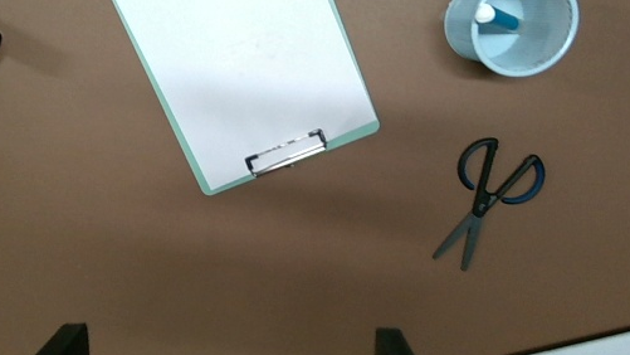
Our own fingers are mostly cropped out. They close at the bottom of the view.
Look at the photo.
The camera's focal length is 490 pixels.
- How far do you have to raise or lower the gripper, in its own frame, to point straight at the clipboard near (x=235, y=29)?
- 16cm up
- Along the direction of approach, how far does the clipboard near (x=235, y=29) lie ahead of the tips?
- around 39cm
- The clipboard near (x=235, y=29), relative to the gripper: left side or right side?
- left
